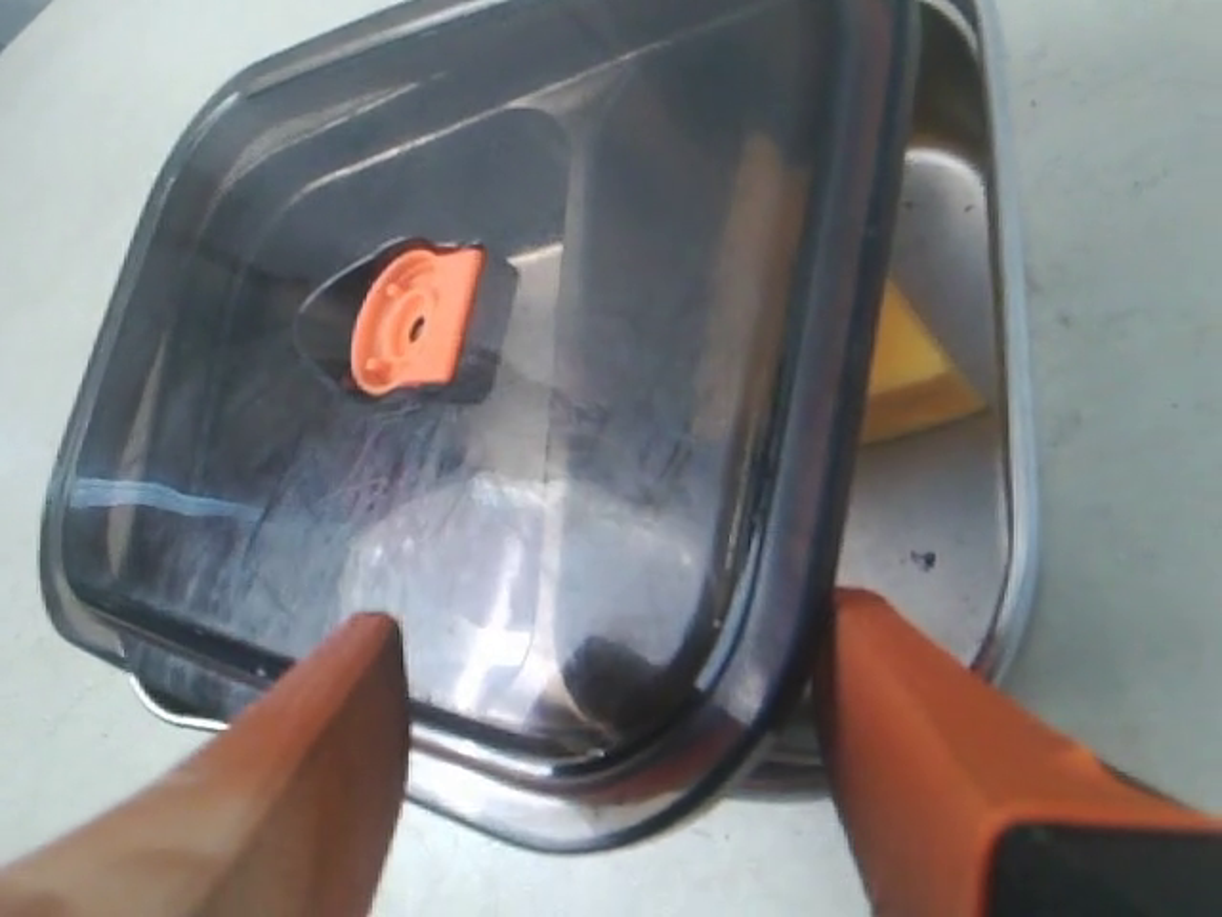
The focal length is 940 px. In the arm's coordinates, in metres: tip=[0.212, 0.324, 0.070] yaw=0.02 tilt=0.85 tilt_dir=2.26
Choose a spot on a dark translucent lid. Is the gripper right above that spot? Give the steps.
Dark translucent lid: at (482, 352)
Where the gripper would land: (645, 683)
Error right in the picture: about -0.038 m
Error up in the picture: about 0.056 m
Picture right, in the arm's axes = (cos(yaw), sin(yaw)) = (cos(0.02), sin(0.02)) = (1.000, 0.020)
Picture up, in the arm's axes = (-sin(yaw), cos(yaw)) = (-0.020, 1.000)
Move = error right * picture right + error up * picture up = -0.038 * (1.000, 0.020) + 0.056 * (-0.020, 1.000) = (-0.039, 0.055) m
New position = tip + move = (0.212, 0.324) + (-0.039, 0.055) = (0.173, 0.379) m
Distance to move = sqrt((-0.039)^2 + 0.055^2) = 0.067 m
Lined up (within 0.02 m)? 0.067 >= 0.02, so no
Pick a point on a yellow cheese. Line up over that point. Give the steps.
Yellow cheese: at (919, 390)
Where the gripper would land: (645, 683)
Error right in the picture: about 0.019 m
Error up in the picture: about 0.057 m
Picture right, in the arm's axes = (cos(yaw), sin(yaw)) = (cos(0.02), sin(0.02)) = (1.000, 0.020)
Picture up, in the arm's axes = (-sin(yaw), cos(yaw)) = (-0.020, 1.000)
Move = error right * picture right + error up * picture up = 0.019 * (1.000, 0.020) + 0.057 * (-0.020, 1.000) = (0.018, 0.057) m
New position = tip + move = (0.212, 0.324) + (0.018, 0.057) = (0.230, 0.381) m
Distance to move = sqrt(0.018^2 + 0.057^2) = 0.060 m
Lined up before moving (within 0.02 m)? 0.060 >= 0.02, so no
